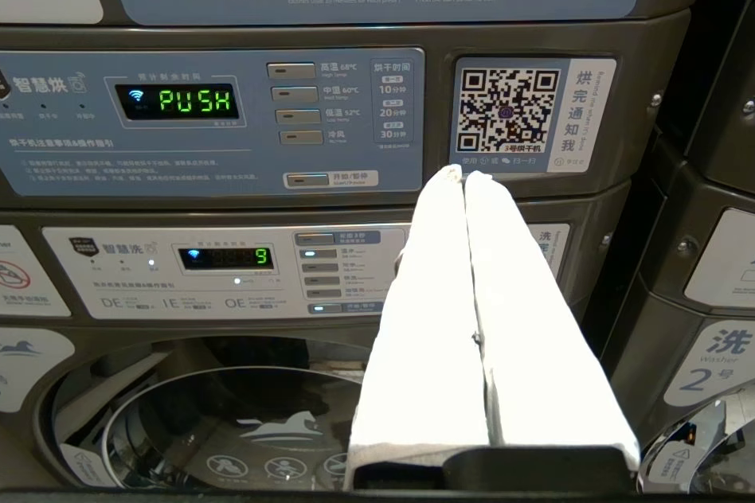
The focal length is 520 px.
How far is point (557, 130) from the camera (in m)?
0.354
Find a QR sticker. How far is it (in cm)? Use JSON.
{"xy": [508, 95], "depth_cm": 33.5}
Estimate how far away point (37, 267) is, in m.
0.424
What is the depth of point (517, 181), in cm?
37.8
